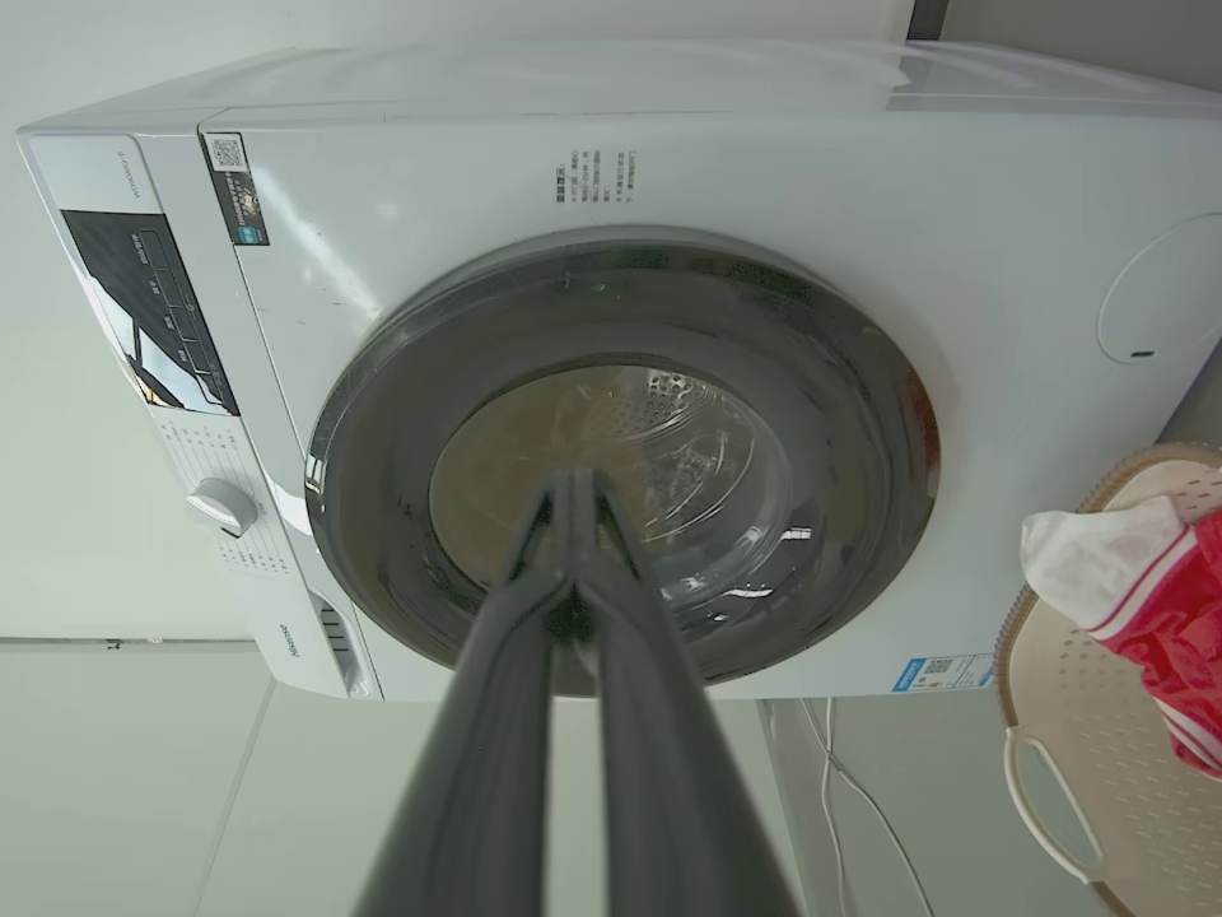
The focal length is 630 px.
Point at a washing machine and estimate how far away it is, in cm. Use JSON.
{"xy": [821, 282], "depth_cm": 37.6}
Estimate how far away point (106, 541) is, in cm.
134.5
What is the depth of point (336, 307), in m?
0.418
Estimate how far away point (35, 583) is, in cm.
143.1
